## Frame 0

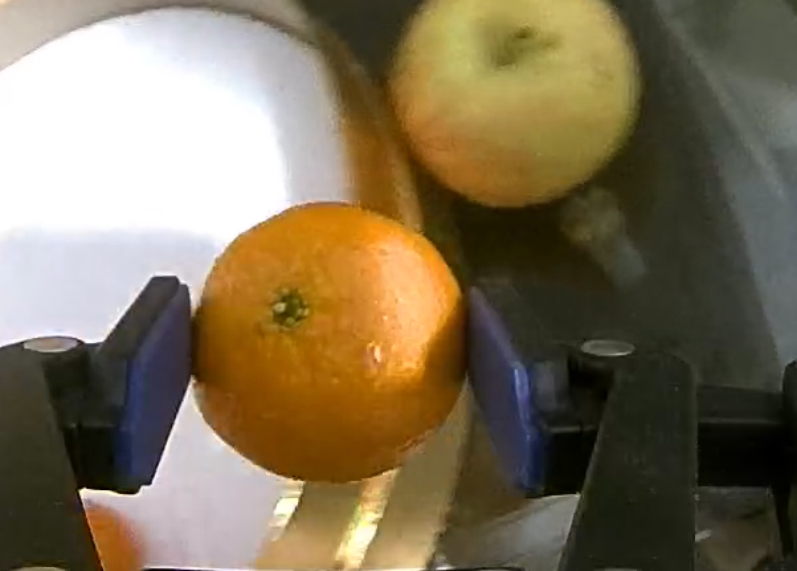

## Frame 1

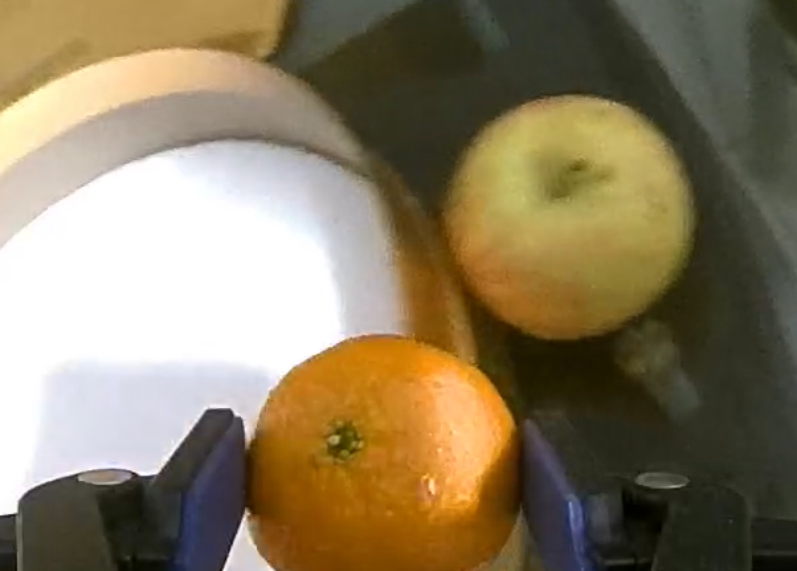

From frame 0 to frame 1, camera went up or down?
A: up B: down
A
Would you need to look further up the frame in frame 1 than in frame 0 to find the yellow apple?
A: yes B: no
B
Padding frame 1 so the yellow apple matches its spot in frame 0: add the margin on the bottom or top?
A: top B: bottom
B
